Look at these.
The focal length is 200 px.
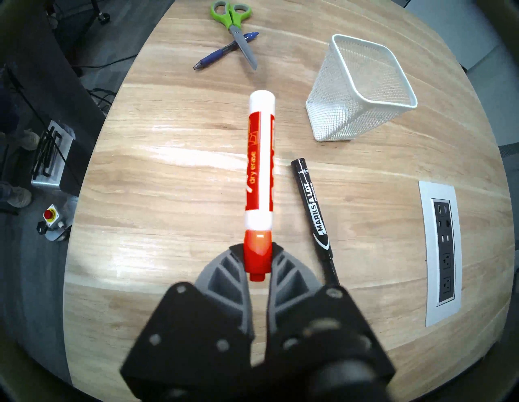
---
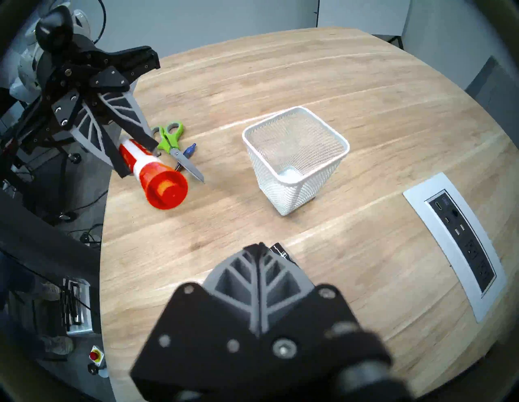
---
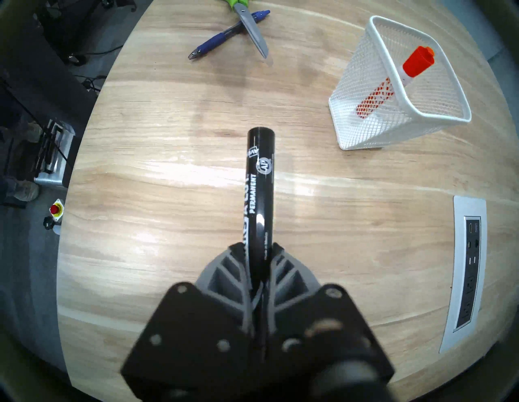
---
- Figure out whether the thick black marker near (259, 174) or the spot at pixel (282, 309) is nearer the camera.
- The spot at pixel (282, 309)
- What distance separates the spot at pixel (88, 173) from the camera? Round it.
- 18 cm
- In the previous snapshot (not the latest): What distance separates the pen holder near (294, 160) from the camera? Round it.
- 32 cm
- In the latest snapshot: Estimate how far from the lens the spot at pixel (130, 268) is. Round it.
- 18 cm
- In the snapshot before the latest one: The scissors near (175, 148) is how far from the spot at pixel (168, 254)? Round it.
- 20 cm
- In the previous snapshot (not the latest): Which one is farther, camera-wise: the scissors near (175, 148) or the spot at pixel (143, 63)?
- The scissors near (175, 148)
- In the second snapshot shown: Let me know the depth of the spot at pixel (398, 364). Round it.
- 18 cm
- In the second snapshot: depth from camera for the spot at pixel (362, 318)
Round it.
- 21 cm
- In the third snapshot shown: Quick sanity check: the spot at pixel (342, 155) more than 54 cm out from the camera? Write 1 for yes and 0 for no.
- 0
